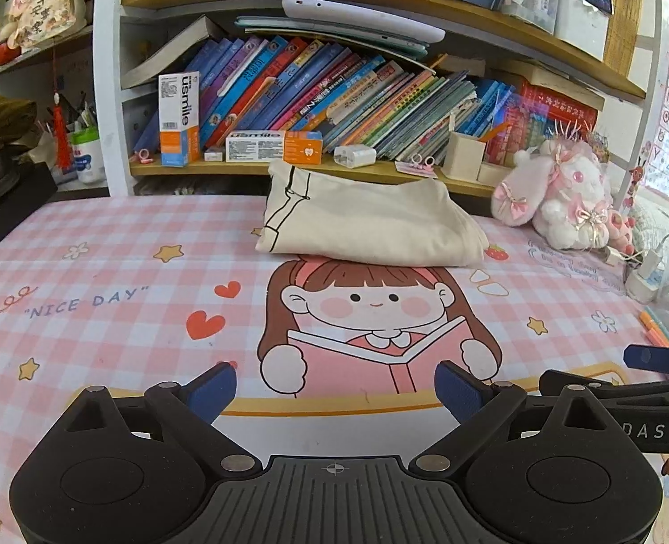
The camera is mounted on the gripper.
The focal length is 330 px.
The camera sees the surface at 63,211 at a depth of 0.402 meters.
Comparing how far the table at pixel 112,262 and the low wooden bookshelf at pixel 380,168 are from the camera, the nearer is the table.
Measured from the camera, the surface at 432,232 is 0.341 meters away.
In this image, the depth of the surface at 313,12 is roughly 0.322 meters.
